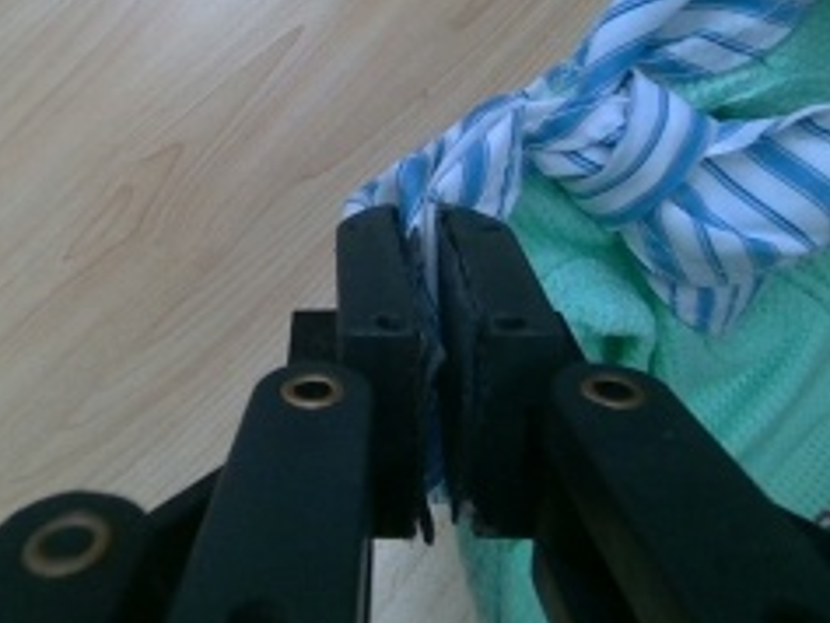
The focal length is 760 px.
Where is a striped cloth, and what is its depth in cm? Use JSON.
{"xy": [723, 194], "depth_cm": 11.4}
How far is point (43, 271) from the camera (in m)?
0.274
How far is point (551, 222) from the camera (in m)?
0.127
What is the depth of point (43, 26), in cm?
33.4
